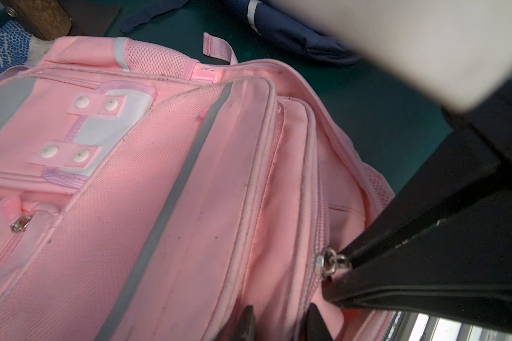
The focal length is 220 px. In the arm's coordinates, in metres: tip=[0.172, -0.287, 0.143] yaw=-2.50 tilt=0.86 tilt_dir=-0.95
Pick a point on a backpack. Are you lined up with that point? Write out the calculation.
Backpack: at (172, 181)
Going straight down, the gripper lands at: (281, 297)
Offset right in the image ≈ -0.069 m
Offset up in the image ≈ 0.059 m
Image right, in the arm's axes = (cos(yaw), sin(yaw)) = (cos(-2.50), sin(-2.50)) = (-0.801, -0.598)
Image up, in the arm's axes = (-sin(yaw), cos(yaw)) = (0.598, -0.801)
Move = offset right * image right + offset up * image up = -0.069 * (-0.801, -0.598) + 0.059 * (0.598, -0.801) = (0.091, -0.006) m
New position = tip + move = (0.172, -0.287) + (0.091, -0.006) = (0.263, -0.293) m
Distance to move = sqrt(0.091^2 + (-0.006)^2) = 0.091 m
Lined up (within 0.02 m)? 0.091 >= 0.02, so no
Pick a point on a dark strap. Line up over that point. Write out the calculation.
Dark strap: at (170, 5)
Going straight down, the gripper lands at: (281, 297)
Offset right in the image ≈ -0.167 m
Offset up in the image ≈ 0.362 m
Image right, in the arm's axes = (cos(yaw), sin(yaw)) = (cos(-2.50), sin(-2.50)) = (-0.801, -0.598)
Image up, in the arm's axes = (-sin(yaw), cos(yaw)) = (0.598, -0.801)
Move = offset right * image right + offset up * image up = -0.167 * (-0.801, -0.598) + 0.362 * (0.598, -0.801) = (0.350, -0.190) m
New position = tip + move = (0.172, -0.287) + (0.350, -0.190) = (0.522, -0.477) m
Distance to move = sqrt(0.350^2 + (-0.190)^2) = 0.398 m
Already lined up (within 0.02 m)? 0.398 >= 0.02, so no
